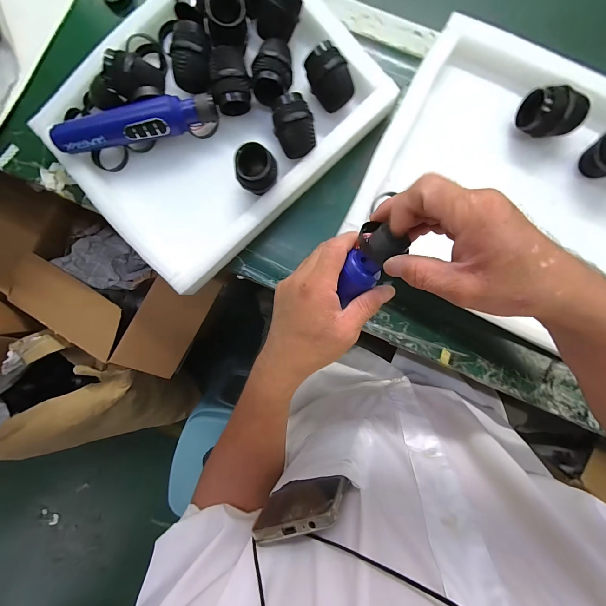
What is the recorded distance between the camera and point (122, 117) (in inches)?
13.13

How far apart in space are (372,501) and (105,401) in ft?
2.15

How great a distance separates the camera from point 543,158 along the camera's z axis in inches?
13.90

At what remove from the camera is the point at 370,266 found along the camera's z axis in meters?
0.25

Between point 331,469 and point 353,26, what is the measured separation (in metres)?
0.54

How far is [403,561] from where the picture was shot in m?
0.19

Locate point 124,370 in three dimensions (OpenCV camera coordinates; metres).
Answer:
(-0.404, 0.153, 0.660)

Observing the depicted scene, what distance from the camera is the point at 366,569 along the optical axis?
0.623 feet

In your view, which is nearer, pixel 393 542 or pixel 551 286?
pixel 551 286

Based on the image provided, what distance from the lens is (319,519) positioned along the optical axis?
0.22 metres

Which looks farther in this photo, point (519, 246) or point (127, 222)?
point (127, 222)

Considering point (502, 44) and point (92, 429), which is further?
point (92, 429)

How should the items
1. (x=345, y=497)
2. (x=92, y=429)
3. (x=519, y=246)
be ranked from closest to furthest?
(x=519, y=246) → (x=345, y=497) → (x=92, y=429)

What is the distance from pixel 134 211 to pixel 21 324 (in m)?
0.57

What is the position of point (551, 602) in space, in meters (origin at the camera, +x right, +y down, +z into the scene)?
(0.139, 0.167, 0.163)

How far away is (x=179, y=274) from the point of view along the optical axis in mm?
351

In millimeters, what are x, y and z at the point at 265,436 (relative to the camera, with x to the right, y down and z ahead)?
(-36, 129, 280)

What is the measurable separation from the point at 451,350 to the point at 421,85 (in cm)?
32.3

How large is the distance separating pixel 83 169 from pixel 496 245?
457 millimetres

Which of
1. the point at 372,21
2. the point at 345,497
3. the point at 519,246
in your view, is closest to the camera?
the point at 519,246

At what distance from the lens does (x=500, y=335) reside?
1.213 ft

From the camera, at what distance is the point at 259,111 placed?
1.223 ft

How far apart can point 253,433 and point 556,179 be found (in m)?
0.46
